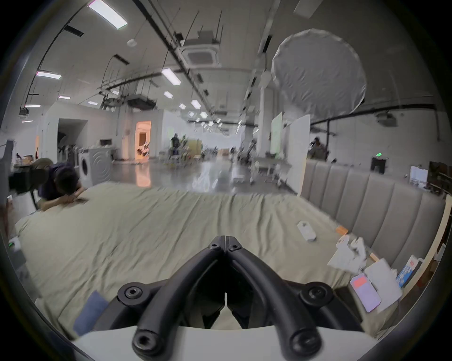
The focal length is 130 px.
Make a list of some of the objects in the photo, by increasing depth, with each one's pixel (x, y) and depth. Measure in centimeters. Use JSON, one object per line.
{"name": "white remote control", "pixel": [306, 231], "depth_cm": 53.1}
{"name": "white partition board", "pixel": [299, 130], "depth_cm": 267.0}

